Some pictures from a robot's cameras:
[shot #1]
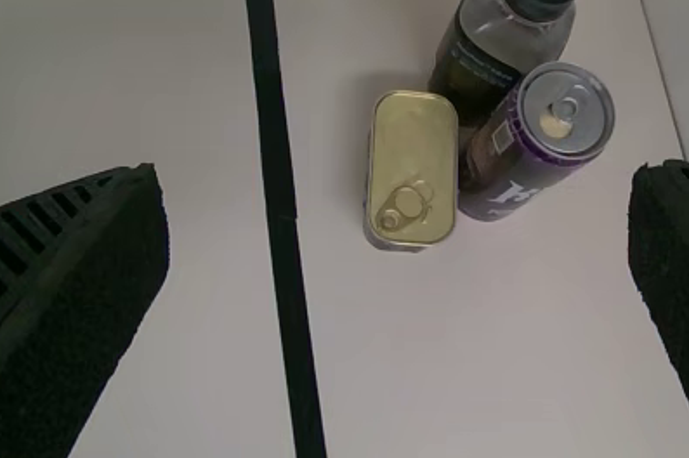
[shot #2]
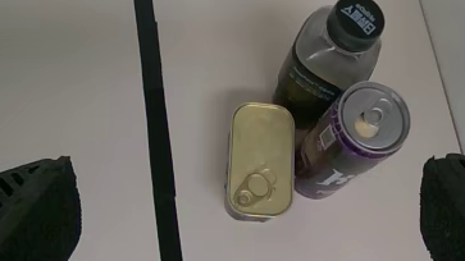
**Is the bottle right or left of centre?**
Right

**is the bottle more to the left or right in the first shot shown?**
Right

